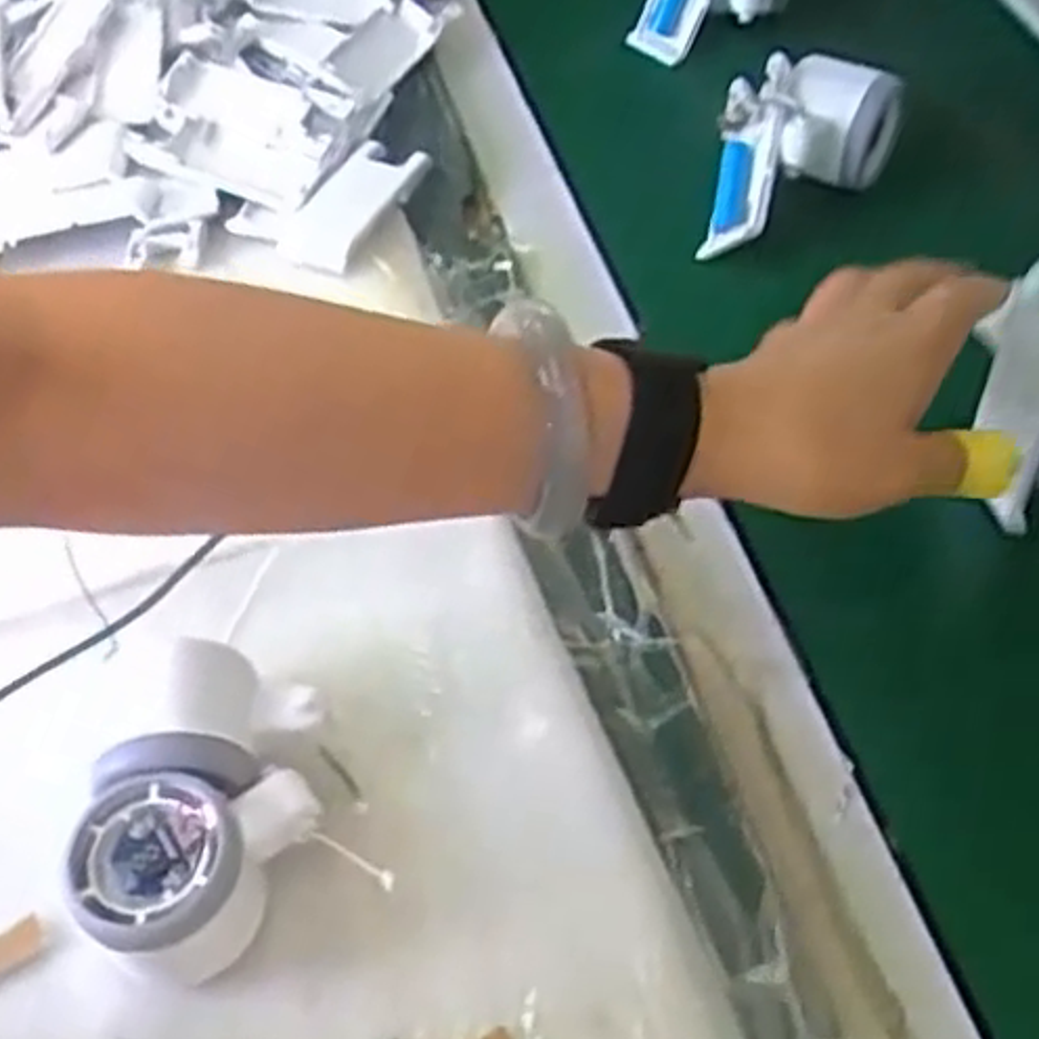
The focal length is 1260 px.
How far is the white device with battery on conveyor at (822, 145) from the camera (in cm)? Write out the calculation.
Edge pixels: (695, 259), (902, 82)
Physical size ≈ 14.5 cm
Size in pixels = sqrt((902 - 695)^2 + (259 - 82)^2) = 272 px
Distance = focal length * physical size / size in pixels = 1260 * 14.5 / 272 = 67.2 cm
